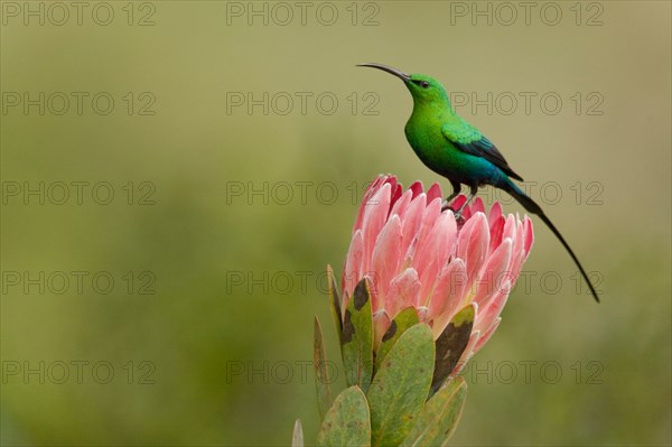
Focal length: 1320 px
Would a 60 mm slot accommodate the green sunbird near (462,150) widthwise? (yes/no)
Yes
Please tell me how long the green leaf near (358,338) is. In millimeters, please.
I'd say 68 mm.
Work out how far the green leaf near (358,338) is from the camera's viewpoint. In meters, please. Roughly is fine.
About 0.82 m from the camera.
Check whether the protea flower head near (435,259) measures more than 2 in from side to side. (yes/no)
Yes
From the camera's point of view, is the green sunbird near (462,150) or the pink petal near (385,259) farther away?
The green sunbird, by depth.
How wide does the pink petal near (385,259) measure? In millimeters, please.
It measures about 17 mm.
